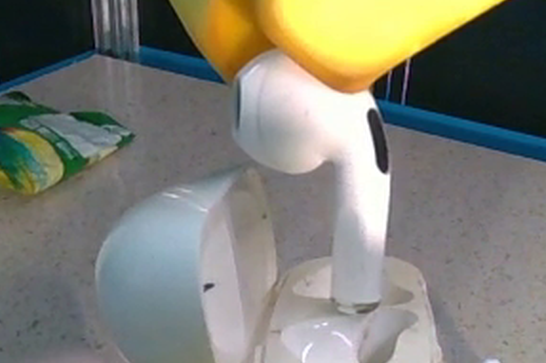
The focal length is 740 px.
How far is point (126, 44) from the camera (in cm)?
88.7
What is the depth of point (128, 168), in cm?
60.3
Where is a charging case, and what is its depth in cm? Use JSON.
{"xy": [198, 308], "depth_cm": 8.2}
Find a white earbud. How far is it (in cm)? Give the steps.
Position in the image: (295, 126)
Edges: (264, 54), (383, 247)
Apparent size = sqrt((383 - 264)^2 + (247 - 54)^2) = 227 px
True size: about 2.6 cm
Depth = focal length * true size / apparent size = 740 * 2.6 / 227 = 8.5 cm
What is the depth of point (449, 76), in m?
0.760
